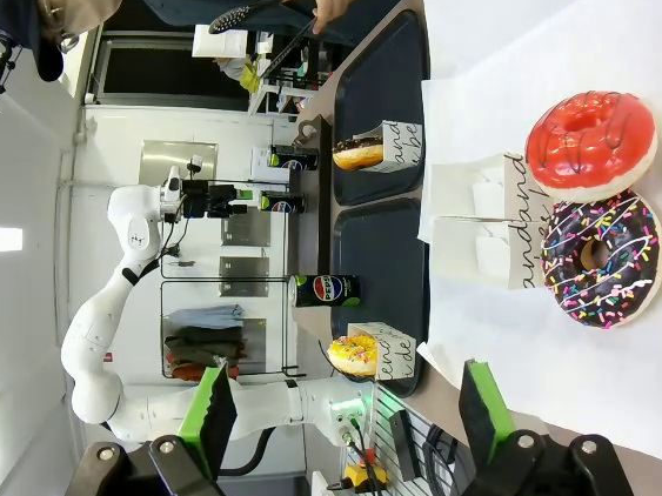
**Question:** In this image, is point (8, 430) over 5 metres away from the camera? Reply YES or NO.
**Answer:** NO

**Question:** Distance of point (54, 128) relative to point (593, 186)? I need it in m.
**Answer:** 3.67 metres

**Question:** Estimate depth: point (468, 59). I need it in m.
**Answer:** 0.38 metres

**Question:** What is the distance between the camera and point (54, 128)? I need it in m.
**Answer:** 2.84 metres

**Question:** Identify whichever of point (48, 115) and point (593, 186) lies farther from the camera.
**Answer:** point (48, 115)

**Question:** What's the z-distance of point (269, 477) from the camera? I need it in m.
**Answer:** 3.74 metres

**Question:** What's the range from the camera to point (634, 121)? I need it in m.
**Answer:** 0.18 metres

